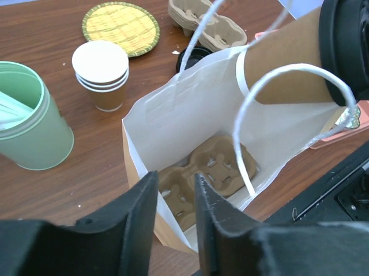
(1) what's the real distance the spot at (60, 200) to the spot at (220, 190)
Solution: 288 mm.
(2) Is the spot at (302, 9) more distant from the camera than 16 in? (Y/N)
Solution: Y.
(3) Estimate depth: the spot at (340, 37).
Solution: 150 mm.
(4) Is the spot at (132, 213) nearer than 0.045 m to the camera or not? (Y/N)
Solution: N.
